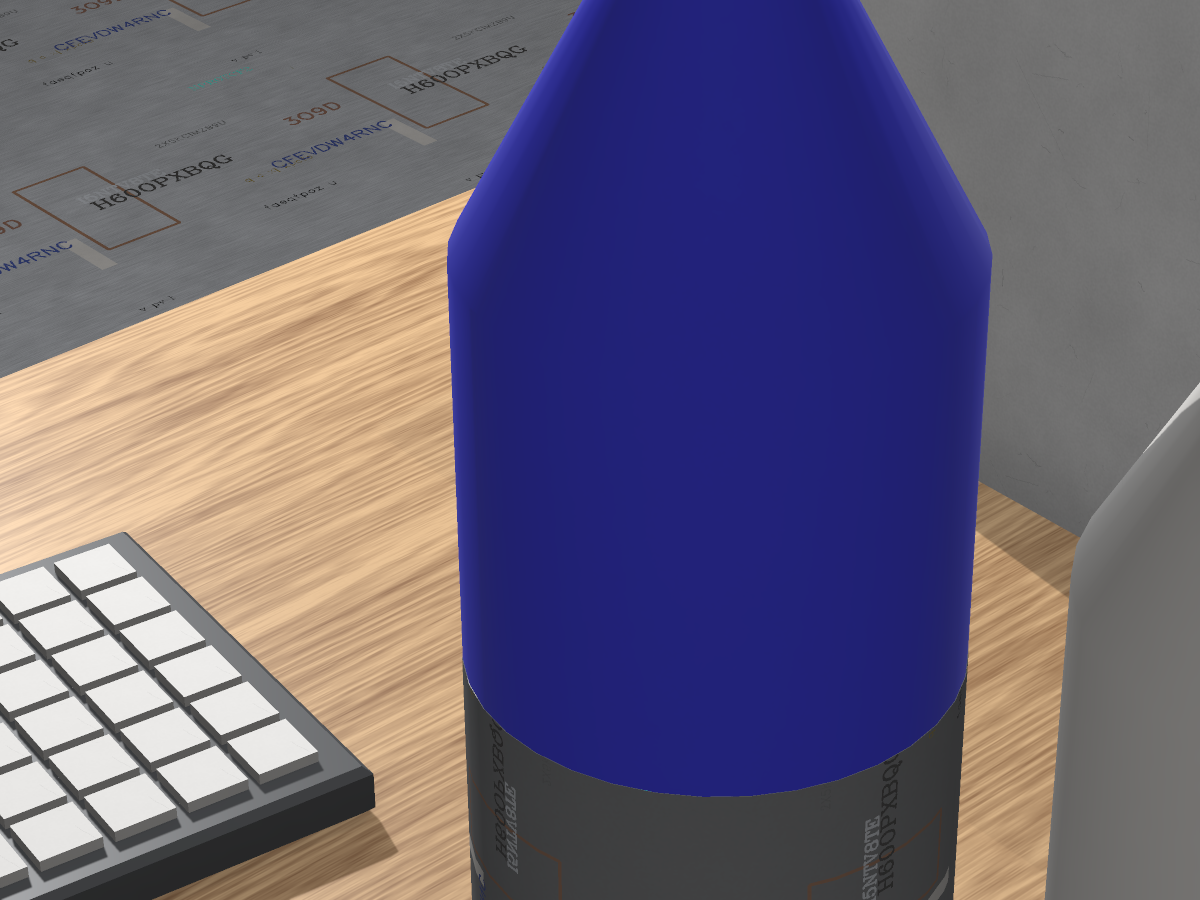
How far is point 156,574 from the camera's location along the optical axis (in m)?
0.82

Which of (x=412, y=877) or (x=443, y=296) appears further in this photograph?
(x=443, y=296)

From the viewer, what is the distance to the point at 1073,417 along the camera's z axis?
84.6cm

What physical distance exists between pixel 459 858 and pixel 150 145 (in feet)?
7.79

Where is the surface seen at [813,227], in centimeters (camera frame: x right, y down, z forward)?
(3.2, -3.3, 47.2)

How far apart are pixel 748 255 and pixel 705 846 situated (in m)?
0.10

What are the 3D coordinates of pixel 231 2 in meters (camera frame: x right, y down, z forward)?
(-0.392, -0.476, 3.348)

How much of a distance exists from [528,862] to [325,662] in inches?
11.15

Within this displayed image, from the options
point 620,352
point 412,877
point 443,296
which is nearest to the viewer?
point 620,352

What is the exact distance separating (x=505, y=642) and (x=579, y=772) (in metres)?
0.03

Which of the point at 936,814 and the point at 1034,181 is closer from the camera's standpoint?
the point at 936,814

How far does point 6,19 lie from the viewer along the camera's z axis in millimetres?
3316

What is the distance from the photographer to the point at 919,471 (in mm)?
494

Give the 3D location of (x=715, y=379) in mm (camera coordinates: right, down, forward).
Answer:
(17, -11, 471)

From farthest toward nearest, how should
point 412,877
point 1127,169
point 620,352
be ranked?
point 1127,169, point 412,877, point 620,352

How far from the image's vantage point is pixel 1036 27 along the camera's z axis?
0.81m

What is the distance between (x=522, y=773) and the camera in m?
0.53

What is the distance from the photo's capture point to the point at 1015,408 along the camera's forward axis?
863mm

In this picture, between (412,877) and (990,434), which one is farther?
(990,434)

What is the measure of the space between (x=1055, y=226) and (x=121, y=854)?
29.3 cm

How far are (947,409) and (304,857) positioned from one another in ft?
0.98

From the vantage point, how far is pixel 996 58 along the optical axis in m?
0.82

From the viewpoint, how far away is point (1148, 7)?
2.534 ft
